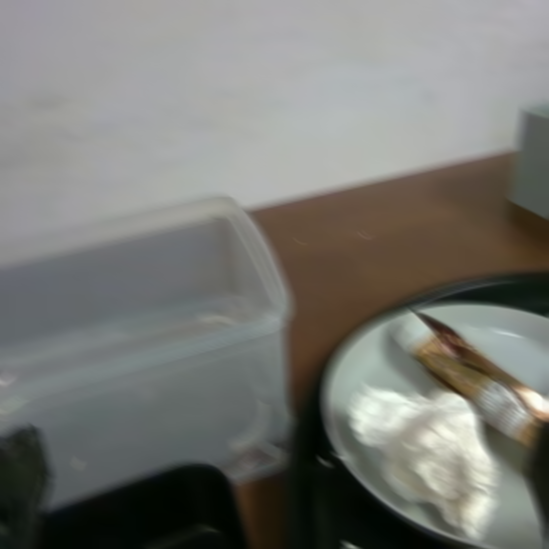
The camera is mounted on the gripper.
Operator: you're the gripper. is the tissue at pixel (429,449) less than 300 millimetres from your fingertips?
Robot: yep
